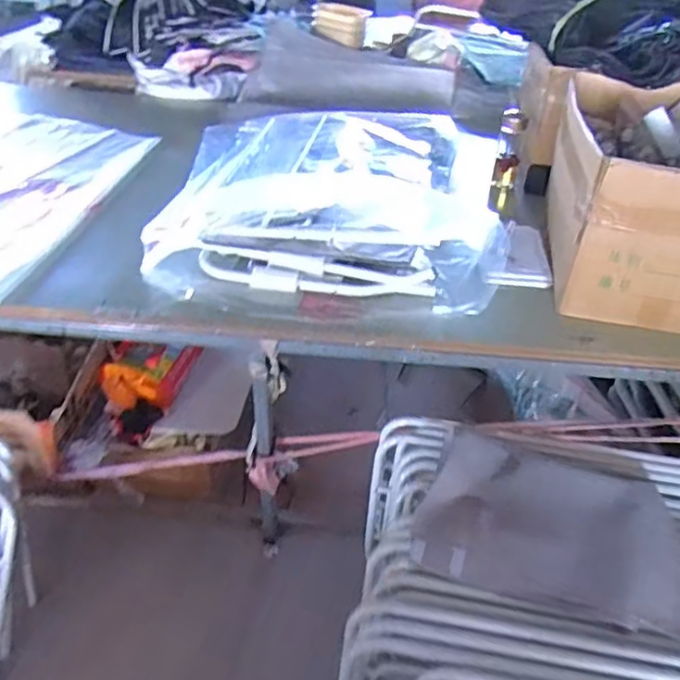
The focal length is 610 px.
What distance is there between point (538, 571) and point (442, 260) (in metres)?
0.606

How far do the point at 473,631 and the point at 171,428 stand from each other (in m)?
0.847

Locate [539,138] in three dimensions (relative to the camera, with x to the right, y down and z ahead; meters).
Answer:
(0.509, -0.514, 1.567)

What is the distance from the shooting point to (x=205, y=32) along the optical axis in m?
2.062

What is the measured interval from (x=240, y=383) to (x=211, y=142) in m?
0.699

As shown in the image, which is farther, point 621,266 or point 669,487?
point 669,487

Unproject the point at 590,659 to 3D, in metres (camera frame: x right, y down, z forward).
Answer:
(0.412, 0.525, 1.011)

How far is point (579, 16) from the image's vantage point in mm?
1544

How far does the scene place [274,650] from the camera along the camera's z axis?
1493 mm

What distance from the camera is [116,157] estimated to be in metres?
1.660

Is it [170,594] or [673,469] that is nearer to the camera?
[673,469]

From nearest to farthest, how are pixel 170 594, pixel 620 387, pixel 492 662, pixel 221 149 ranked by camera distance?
pixel 492 662 < pixel 170 594 < pixel 221 149 < pixel 620 387

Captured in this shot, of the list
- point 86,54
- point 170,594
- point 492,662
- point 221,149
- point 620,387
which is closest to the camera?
point 492,662

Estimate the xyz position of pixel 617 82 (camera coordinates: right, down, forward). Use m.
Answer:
(0.636, -0.589, 1.408)

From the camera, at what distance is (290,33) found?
2.103 metres

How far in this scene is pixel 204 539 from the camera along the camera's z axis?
158.9cm

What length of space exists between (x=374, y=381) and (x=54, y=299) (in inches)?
42.85

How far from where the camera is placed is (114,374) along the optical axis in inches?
61.57

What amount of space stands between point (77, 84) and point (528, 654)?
7.457ft

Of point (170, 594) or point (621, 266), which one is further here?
point (170, 594)

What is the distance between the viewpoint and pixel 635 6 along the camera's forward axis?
1.490m

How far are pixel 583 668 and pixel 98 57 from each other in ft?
7.785

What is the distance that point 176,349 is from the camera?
1.645 meters
